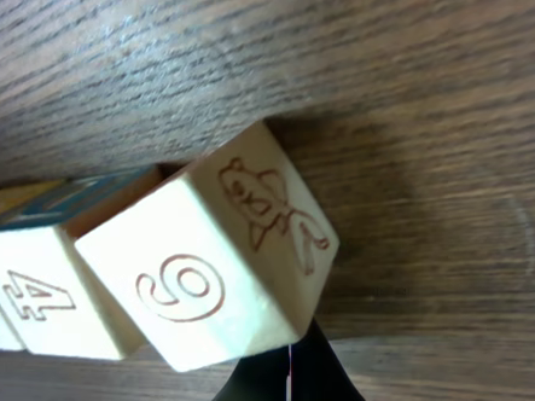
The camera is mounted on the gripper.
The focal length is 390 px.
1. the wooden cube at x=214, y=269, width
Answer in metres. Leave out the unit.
0.039
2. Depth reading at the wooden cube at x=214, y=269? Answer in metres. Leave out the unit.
0.058
